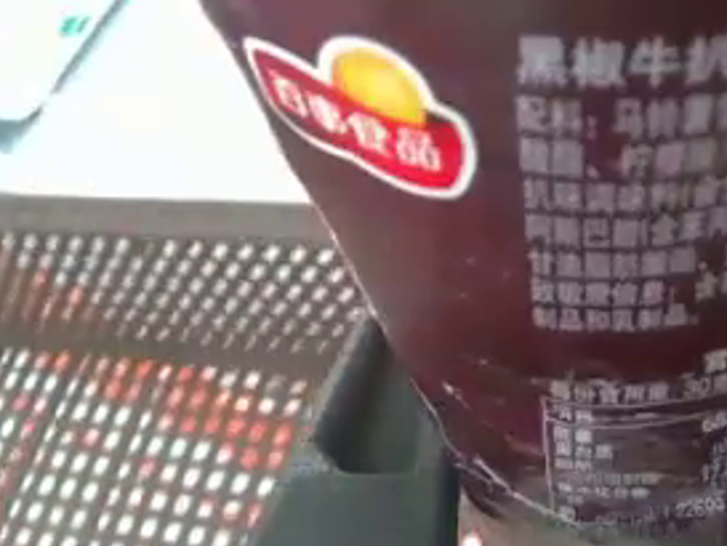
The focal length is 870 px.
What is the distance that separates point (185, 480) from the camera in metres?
0.375

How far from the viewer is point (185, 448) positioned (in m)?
0.384

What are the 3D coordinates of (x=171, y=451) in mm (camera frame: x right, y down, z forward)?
(-78, 75, 385)

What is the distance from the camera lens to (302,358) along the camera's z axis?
14.67 inches

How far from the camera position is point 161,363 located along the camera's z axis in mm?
410

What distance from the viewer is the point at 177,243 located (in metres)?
0.347

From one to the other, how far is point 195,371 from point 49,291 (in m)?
0.069

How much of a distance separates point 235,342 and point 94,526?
92 mm

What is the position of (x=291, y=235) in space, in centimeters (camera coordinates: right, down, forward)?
(-2.4, -1.4, 32.4)

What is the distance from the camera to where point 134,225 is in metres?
0.354

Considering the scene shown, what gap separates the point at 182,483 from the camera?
0.374 meters

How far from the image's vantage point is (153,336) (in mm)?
399

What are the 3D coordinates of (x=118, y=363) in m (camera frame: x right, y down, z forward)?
(-0.107, 0.041, 0.419)

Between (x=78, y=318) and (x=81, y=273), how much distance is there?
3.3 cm

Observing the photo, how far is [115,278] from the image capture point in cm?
37.7

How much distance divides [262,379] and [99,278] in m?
0.078
